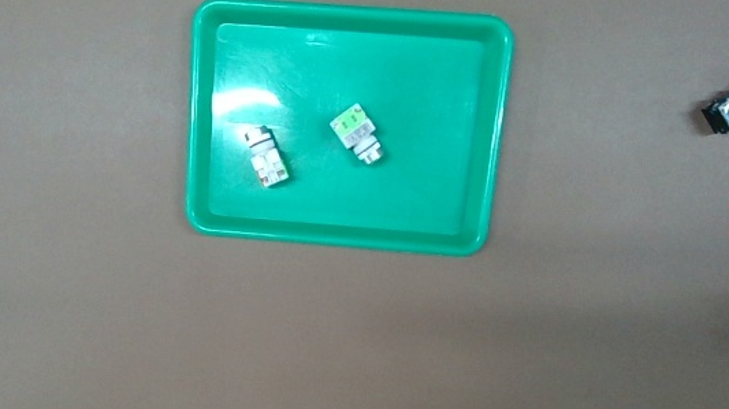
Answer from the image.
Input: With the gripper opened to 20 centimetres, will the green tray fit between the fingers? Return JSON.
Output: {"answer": false}
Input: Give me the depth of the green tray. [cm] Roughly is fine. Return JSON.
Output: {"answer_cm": 58}
